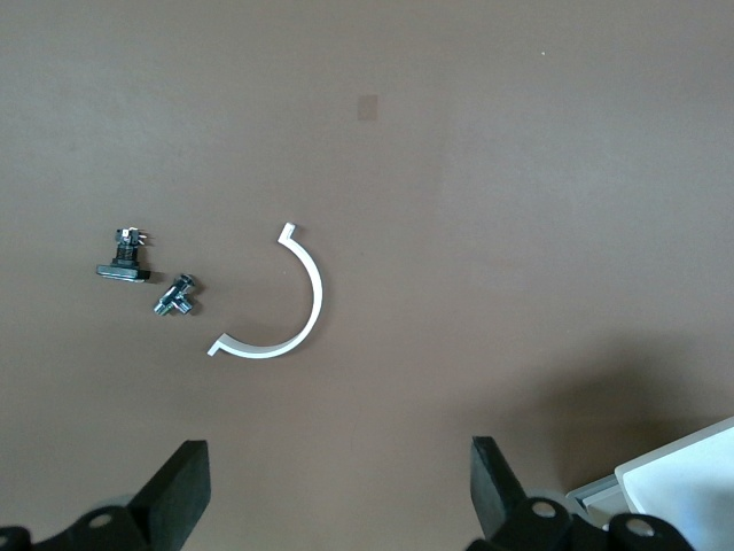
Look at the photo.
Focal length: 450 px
Prompt: What distance separates point (147, 87) from the camera?
Response: 53.0cm.

Prompt: How far does point (211, 295) lie from the point of view of this shot?
Response: 56.8cm.

Prompt: I'd like the distance from the camera to point (173, 83).
Response: 52.9cm.

Prompt: Distance from point (147, 87) to point (423, 456)?
Response: 58.3cm.

Prompt: closest to cam between point (526, 507) and point (416, 269)?
Response: Point (526, 507).

Prompt: From the camera, how far is point (423, 456)?
Response: 59.8cm.

Prompt: How far away from the viewer does point (641, 362) sit?
Response: 57.3cm.

Prompt: Calculate the distance from point (211, 295) to point (416, 269).
Response: 26.4cm.

